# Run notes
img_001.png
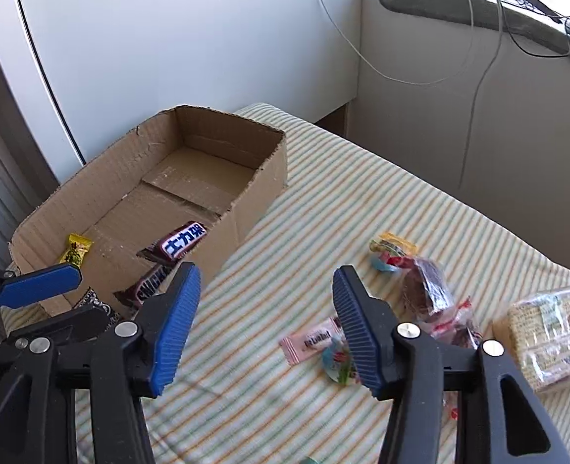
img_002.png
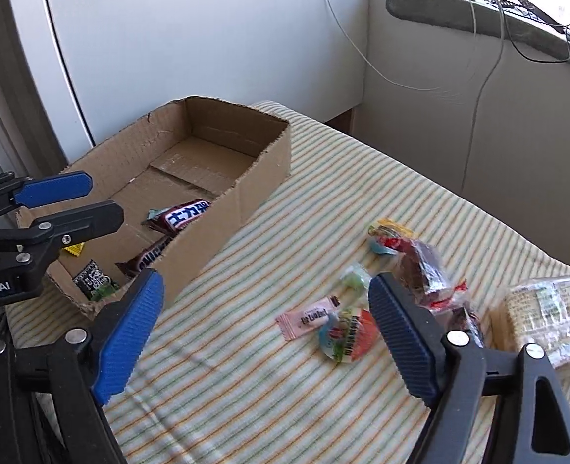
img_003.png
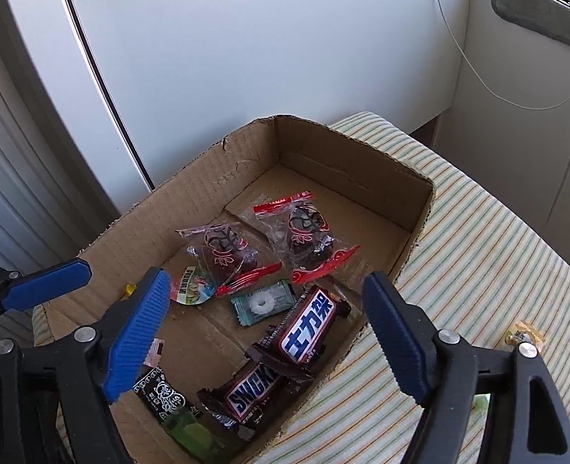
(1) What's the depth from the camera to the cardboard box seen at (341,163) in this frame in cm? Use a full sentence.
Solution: From where the picture was taken, the cardboard box seen at (341,163) is about 25.6 centimetres away.
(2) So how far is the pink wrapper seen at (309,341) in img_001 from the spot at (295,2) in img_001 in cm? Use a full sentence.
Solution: The distance from the pink wrapper seen at (309,341) in img_001 to the spot at (295,2) in img_001 is 49.0 centimetres.
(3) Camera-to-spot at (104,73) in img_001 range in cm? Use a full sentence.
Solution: In camera coordinates, the spot at (104,73) in img_001 has a depth of 26.5 centimetres.
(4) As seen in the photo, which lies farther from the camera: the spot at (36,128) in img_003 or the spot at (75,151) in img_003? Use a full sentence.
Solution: Between the spot at (36,128) in img_003 and the spot at (75,151) in img_003, the more distant from the lens is the spot at (36,128) in img_003.
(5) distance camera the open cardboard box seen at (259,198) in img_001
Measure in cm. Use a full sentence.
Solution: In camera coordinates, the open cardboard box seen at (259,198) in img_001 has a depth of 26.8 centimetres.
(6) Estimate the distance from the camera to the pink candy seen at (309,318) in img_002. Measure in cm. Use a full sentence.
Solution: The camera's distance to the pink candy seen at (309,318) in img_002 comes out to 22.0 centimetres.
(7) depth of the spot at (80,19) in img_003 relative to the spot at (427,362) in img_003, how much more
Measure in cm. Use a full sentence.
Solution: The spot at (80,19) in img_003 is more remote from the camera than the spot at (427,362) in img_003 by 6.7 centimetres.
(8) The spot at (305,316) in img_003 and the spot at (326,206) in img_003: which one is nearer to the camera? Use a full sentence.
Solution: Of the spot at (305,316) in img_003 and the spot at (326,206) in img_003, the camera is closer to the spot at (305,316) in img_003.
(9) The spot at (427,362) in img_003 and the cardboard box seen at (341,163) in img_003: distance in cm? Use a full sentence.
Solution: The spot at (427,362) in img_003 and the cardboard box seen at (341,163) in img_003 sit about 21.0 centimetres from each other.
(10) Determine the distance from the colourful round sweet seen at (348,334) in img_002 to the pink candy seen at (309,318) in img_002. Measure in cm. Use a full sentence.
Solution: From the colourful round sweet seen at (348,334) in img_002 to the pink candy seen at (309,318) in img_002 it is 3.4 centimetres.
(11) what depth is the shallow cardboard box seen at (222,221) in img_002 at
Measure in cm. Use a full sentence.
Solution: The range from the camera to the shallow cardboard box seen at (222,221) in img_002 is 24.2 centimetres.
